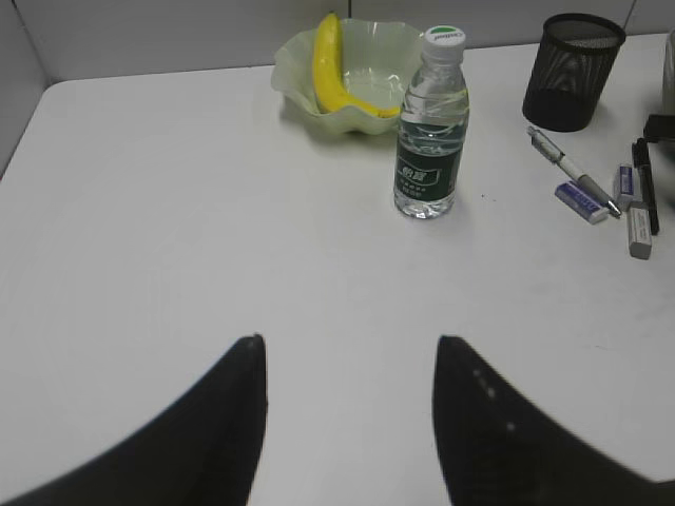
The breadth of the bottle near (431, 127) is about 0.055 metres.
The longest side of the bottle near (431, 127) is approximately 0.170 metres.
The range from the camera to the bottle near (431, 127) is 0.419 metres.
